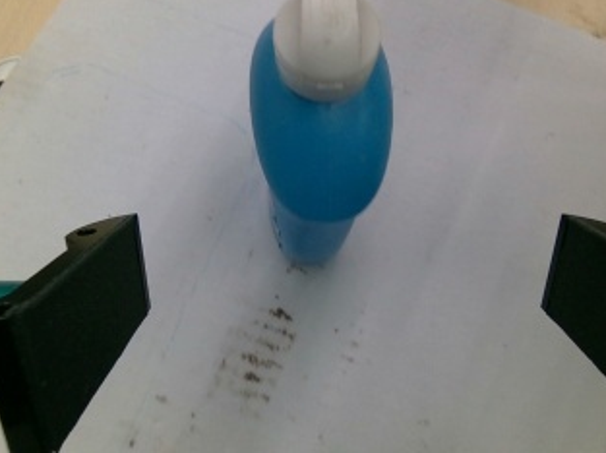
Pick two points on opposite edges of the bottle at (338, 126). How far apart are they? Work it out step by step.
Actual size ~ 4.9 cm
Edges: (252, 126), (392, 126)
Size in pixels = 392 - 252 = 140 px
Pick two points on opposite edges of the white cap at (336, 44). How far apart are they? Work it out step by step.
Actual size ~ 3.0 cm
Edges: (275, 44), (378, 44)
Size in pixels = 378 - 275 = 103 px
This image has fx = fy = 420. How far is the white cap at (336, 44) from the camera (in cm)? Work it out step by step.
Distance = focal length * actual size / size in pixels = 420 * 3.0 / 103 = 12.2 cm
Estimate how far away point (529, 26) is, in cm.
34.8
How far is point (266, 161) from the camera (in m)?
0.150
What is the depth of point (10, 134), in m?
0.314
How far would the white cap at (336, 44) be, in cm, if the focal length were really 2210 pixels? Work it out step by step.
Distance = focal length * actual size / size in pixels = 2210 * 3.0 / 103 = 64.4 cm
